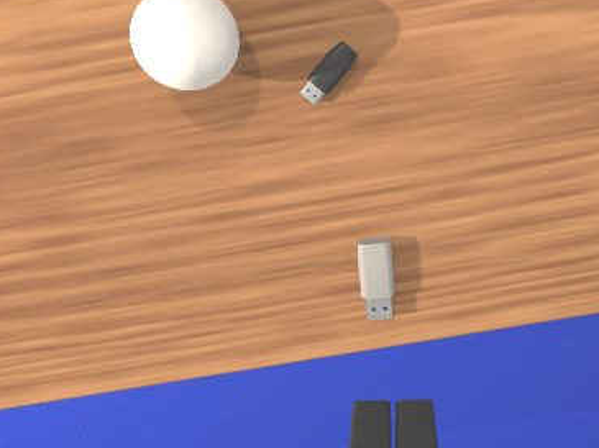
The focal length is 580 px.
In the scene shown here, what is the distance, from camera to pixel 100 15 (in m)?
0.25

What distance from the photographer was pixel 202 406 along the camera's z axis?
1.16m

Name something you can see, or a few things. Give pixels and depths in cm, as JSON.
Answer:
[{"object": "plug", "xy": [376, 276], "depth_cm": 27.1}, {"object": "ball", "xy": [184, 36], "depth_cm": 21.2}]

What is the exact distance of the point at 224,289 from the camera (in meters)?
0.29

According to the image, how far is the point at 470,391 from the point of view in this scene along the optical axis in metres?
1.09

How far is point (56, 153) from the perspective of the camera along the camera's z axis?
277 millimetres

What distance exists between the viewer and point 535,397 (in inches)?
42.38

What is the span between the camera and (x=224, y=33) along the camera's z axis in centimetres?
21.9

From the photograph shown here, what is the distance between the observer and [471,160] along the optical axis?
254 mm
